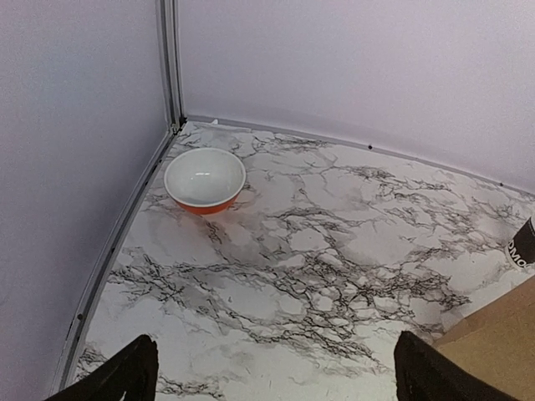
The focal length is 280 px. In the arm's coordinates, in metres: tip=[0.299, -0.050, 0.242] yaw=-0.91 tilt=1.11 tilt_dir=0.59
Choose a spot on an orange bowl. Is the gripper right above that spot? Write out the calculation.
Orange bowl: pixel (205, 177)
Spot straight below the gripper: (250, 382)
Gap right in the picture ~ -0.081 m
Gap up in the picture ~ 0.288 m
Picture right, in the arm's axes = (cos(yaw), sin(yaw)) = (cos(-0.91), sin(-0.91)) = (0.614, -0.790)
Picture up, in the arm's axes = (-sin(yaw), cos(yaw)) = (0.790, 0.614)
Move = gap right * picture right + gap up * picture up = -0.081 * (0.614, -0.790) + 0.288 * (0.790, 0.614) = (0.178, 0.241) m
Goal = tip + move = (0.299, -0.050) + (0.178, 0.241) = (0.477, 0.191) m
Length of the move = sqrt(0.178**2 + 0.241**2) = 0.300 m
Lined up (within 0.02 m)? 0.300 >= 0.02, so no
